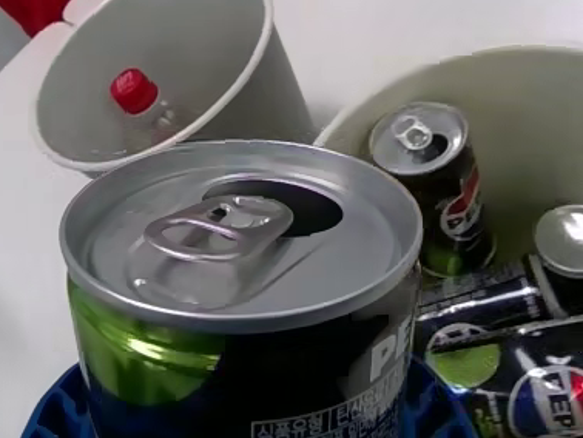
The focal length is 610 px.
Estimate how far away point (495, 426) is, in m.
0.293
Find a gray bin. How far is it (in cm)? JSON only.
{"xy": [212, 39], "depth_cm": 55.3}
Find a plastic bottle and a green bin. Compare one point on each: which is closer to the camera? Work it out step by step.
Plastic bottle: pixel (139, 97), depth ≈ 47.3 cm
Green bin: pixel (529, 101), depth ≈ 33.6 cm
Compare the depths: 33.6 < 47.3
Answer: green bin
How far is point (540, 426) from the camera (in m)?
0.283
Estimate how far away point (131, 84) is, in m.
0.469
